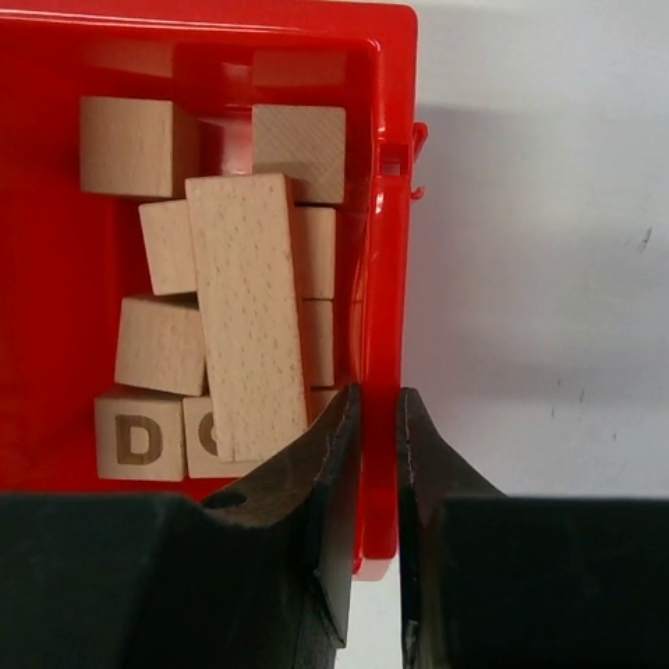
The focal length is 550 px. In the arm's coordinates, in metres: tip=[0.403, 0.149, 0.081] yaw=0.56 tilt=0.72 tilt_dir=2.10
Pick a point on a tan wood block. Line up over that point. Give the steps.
Tan wood block: pixel (140, 428)
Where the gripper would land: (380, 399)
Error right in the picture ≈ -0.079 m
Error up in the picture ≈ -0.017 m
Picture right, in the arm's axes = (cos(yaw), sin(yaw)) = (cos(0.56), sin(0.56)) = (0.847, 0.531)
Picture up, in the arm's axes = (-sin(yaw), cos(yaw)) = (-0.531, 0.847)
Move = error right × picture right + error up × picture up = -0.079 × (0.847, 0.531) + (-0.017) × (-0.531, 0.847) = (-0.058, -0.056) m
New position = tip + move = (0.403, 0.149) + (-0.058, -0.056) = (0.345, 0.093) m
Distance to move = √((-0.058)² + (-0.056)²) = 0.081 m
Lined up before the move (within 0.02 m)? 0.081 ≥ 0.02, so no
